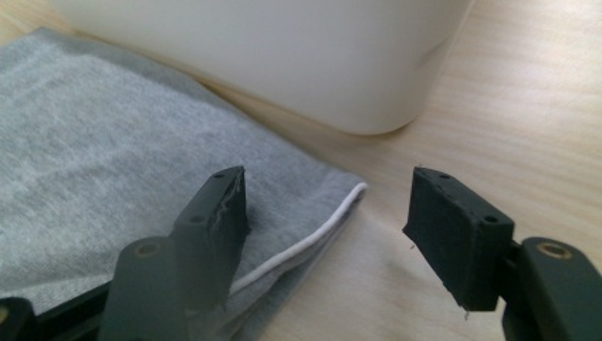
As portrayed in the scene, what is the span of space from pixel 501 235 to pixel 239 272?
0.225 feet

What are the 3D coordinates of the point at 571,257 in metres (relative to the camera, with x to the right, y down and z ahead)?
(0.055, 0.017, 0.062)

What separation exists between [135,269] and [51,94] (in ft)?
0.419

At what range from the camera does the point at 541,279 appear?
0.056 m

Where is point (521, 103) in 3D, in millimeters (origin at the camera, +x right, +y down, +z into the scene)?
(114, -35, 156)

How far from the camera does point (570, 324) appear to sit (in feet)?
0.156

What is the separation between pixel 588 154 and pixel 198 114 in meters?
0.176

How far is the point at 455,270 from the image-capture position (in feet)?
0.247

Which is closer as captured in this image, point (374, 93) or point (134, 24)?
point (374, 93)

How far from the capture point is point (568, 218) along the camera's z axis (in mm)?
124

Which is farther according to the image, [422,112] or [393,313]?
[422,112]

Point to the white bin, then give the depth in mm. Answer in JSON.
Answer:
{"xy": [284, 57], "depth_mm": 126}

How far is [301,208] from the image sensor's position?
110 mm

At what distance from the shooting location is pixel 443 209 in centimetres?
7.9

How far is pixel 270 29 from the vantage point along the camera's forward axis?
115mm

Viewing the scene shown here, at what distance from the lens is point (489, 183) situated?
0.442ft

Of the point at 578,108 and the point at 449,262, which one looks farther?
the point at 578,108

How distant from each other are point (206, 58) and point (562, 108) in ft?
0.589
